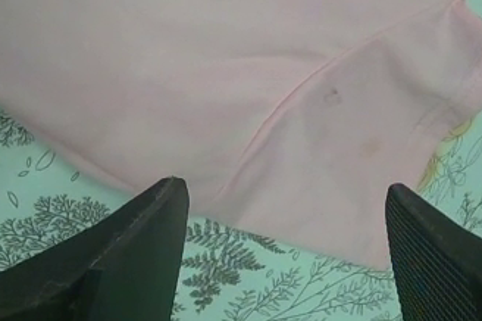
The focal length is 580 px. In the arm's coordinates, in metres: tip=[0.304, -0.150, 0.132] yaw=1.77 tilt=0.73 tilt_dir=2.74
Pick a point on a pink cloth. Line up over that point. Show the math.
Pink cloth: pixel (231, 13)
Where the gripper would land: (164, 93)
Gap right in the picture: about 0.031 m
Gap up in the picture: about 0.032 m
Picture right, in the arm's axes = (cos(yaw), sin(yaw)) = (cos(1.77), sin(1.77)) = (-0.198, 0.980)
Picture up, in the arm's axes = (-sin(yaw), cos(yaw)) = (-0.980, -0.198)
Move = gap right * picture right + gap up * picture up = 0.031 * (-0.198, 0.980) + 0.032 * (-0.980, -0.198) = (-0.037, 0.024) m
Target = tip + move = (0.304, -0.150) + (-0.037, 0.024) = (0.267, -0.126) m
Distance to move = sqrt((-0.037)^2 + 0.024^2) = 0.044 m
Lined up before moving (within 0.02 m)? 0.044 >= 0.02, so no
